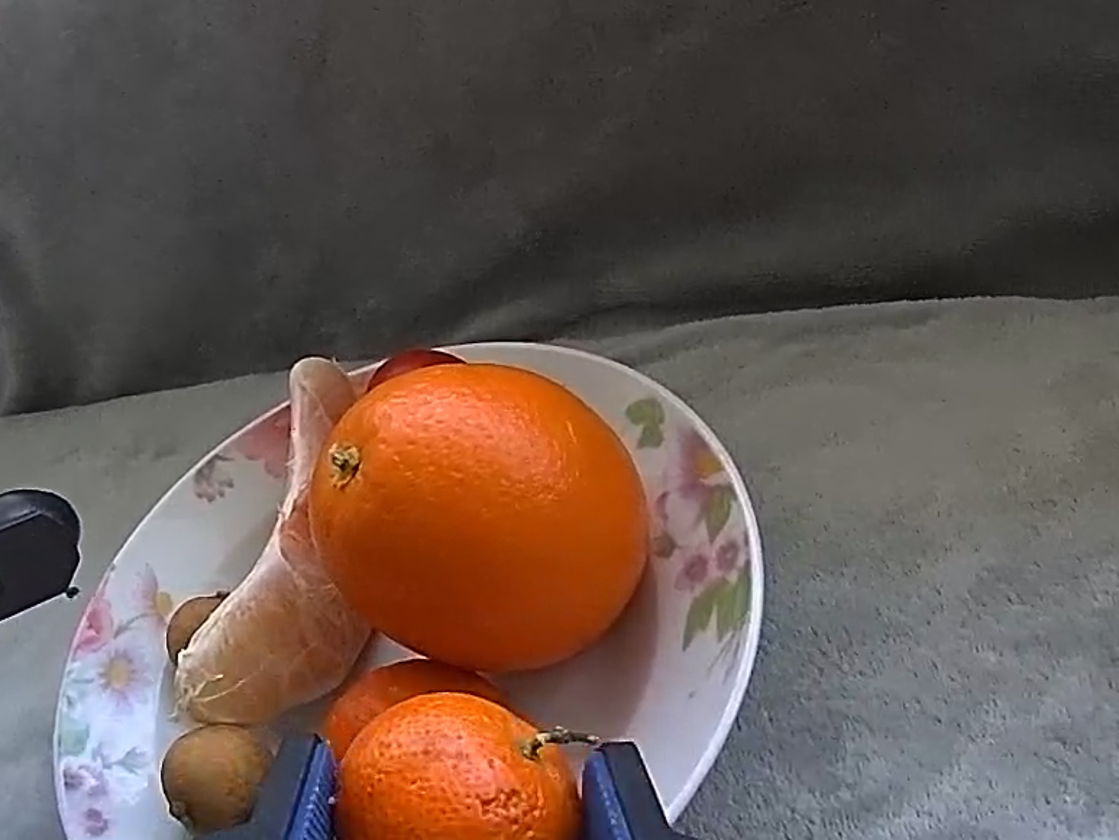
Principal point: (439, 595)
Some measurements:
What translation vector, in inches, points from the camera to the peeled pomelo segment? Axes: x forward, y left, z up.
(8.1, 1.5, -0.9)
